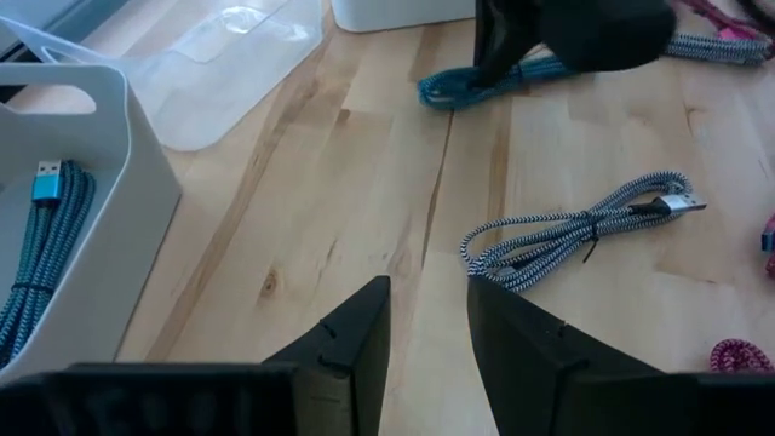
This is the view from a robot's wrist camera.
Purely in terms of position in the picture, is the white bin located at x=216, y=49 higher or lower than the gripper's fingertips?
The white bin located at x=216, y=49 is higher in the picture.

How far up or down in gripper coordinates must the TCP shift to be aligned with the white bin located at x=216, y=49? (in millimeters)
Move 82 millimeters up.

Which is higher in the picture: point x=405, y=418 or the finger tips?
The finger tips are higher in the picture.

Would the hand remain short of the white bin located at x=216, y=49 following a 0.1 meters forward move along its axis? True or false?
True

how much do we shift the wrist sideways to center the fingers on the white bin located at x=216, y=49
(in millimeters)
It comes to 171 millimeters to the left.

